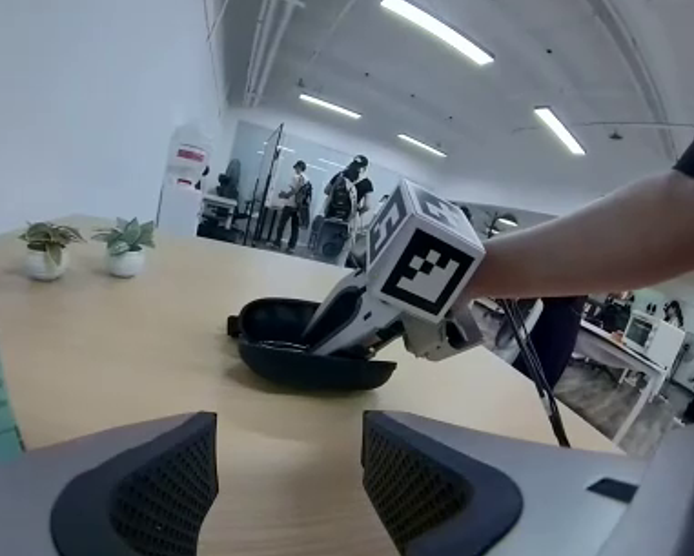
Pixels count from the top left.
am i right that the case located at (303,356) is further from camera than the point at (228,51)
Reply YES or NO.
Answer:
NO
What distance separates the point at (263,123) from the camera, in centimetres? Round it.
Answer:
Approx. 480cm
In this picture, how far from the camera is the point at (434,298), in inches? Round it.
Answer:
Approx. 8in
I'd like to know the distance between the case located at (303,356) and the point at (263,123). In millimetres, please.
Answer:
Approx. 5761mm
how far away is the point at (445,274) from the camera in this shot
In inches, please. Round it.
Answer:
Approx. 8in
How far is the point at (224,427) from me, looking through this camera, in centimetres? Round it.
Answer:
Approx. 18cm
